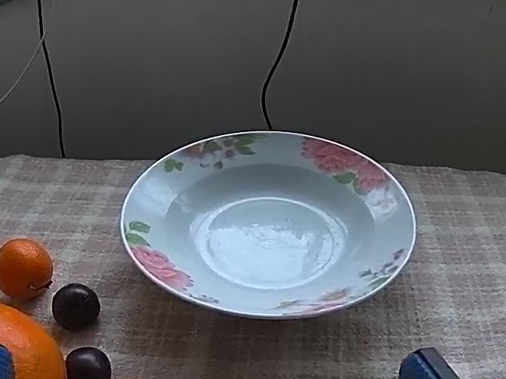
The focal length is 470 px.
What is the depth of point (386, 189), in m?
0.290
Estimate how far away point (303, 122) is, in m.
0.491
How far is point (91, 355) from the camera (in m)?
0.220
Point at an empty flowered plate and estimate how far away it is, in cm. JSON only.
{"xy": [397, 224], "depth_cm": 26.3}
